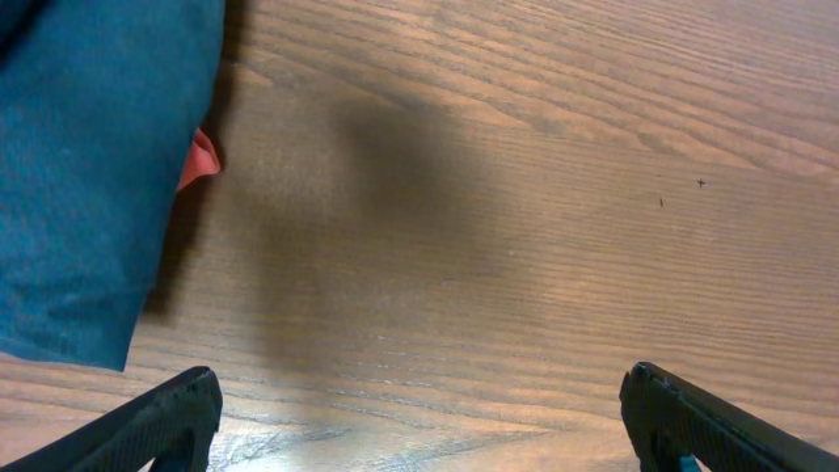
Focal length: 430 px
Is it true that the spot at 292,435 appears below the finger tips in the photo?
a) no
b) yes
b

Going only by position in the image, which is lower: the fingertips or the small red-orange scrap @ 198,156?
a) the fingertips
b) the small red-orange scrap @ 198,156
a

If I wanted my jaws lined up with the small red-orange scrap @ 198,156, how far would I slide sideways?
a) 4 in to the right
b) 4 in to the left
b

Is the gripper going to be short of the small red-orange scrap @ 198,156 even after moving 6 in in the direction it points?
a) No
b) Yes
a

